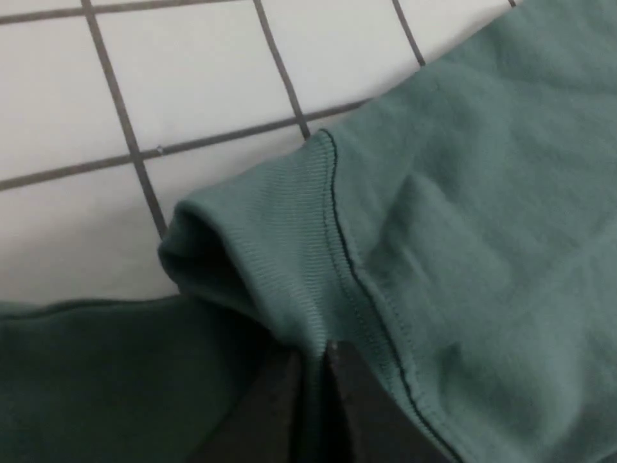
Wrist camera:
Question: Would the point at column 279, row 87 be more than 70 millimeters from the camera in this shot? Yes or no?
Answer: yes

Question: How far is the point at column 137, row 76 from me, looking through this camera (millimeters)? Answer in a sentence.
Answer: In this image, the depth of the point at column 137, row 76 is roughly 151 millimeters.

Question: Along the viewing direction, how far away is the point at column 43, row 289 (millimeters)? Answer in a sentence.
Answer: The depth of the point at column 43, row 289 is 130 millimeters.

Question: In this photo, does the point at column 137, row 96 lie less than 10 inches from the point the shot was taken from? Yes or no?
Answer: yes

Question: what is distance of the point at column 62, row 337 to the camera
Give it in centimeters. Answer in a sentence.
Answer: From the lens, the point at column 62, row 337 is about 12.6 centimeters away.

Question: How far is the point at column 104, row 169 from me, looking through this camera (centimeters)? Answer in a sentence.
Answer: The point at column 104, row 169 sits 14.3 centimeters from the camera.

